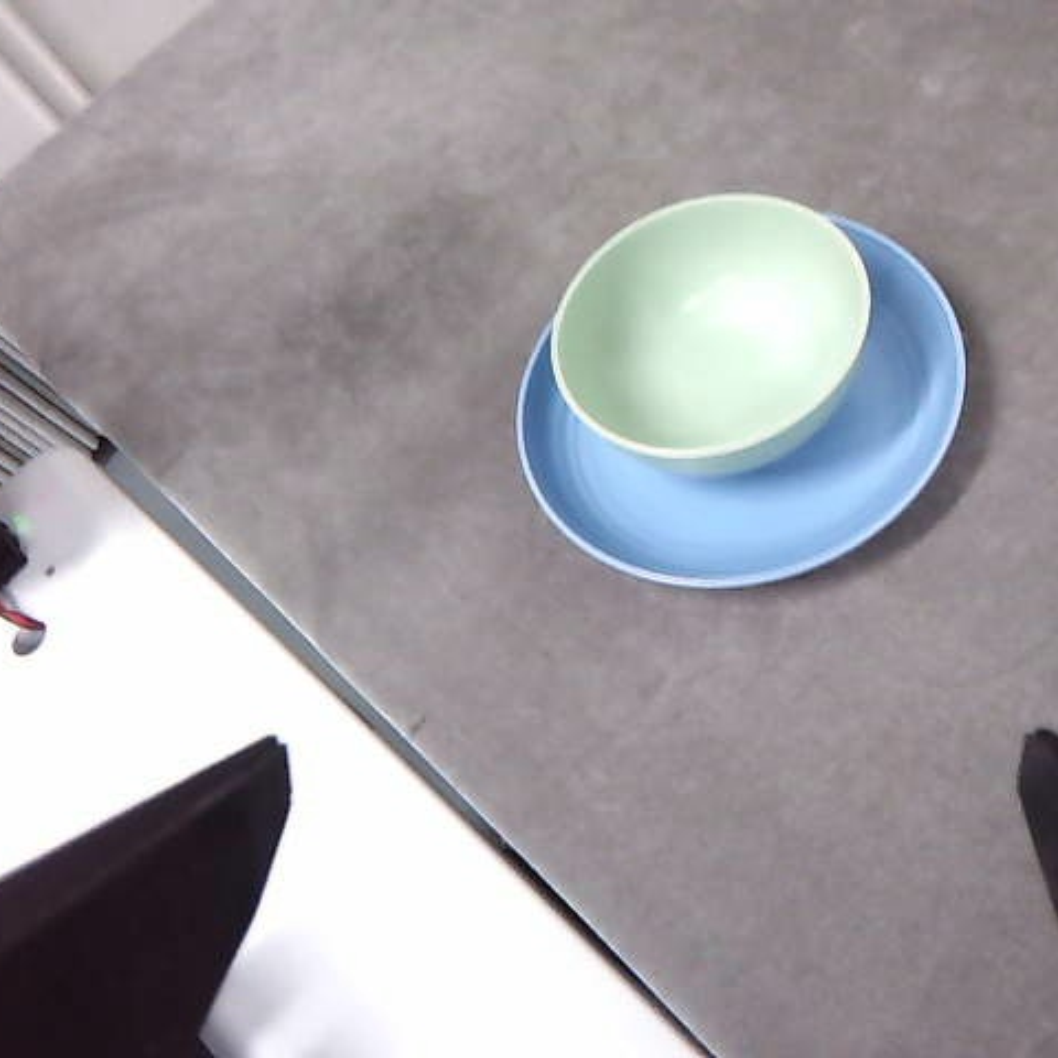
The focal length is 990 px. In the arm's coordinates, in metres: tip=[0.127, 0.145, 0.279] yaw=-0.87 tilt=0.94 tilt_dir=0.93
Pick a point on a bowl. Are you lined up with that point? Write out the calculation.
Bowl: at (708, 331)
Where the gripper would land if lowered vertically: (875, 988)
Error right in the image ≈ -0.046 m
Error up in the image ≈ 0.281 m
Image right, in the arm's axes = (cos(yaw), sin(yaw)) = (cos(-0.87), sin(-0.87)) = (0.645, -0.764)
Image up, in the arm's axes = (-sin(yaw), cos(yaw)) = (0.764, 0.645)
Move = error right * image right + error up * image up = -0.046 * (0.645, -0.764) + 0.281 * (0.764, 0.645) = (0.185, 0.216) m
New position = tip + move = (0.127, 0.145) + (0.185, 0.216) = (0.312, 0.361) m
Length of the move = sqrt(0.185^2 + 0.216^2) = 0.284 m
Lined up (within 0.02 m)? 0.284 >= 0.02, so no
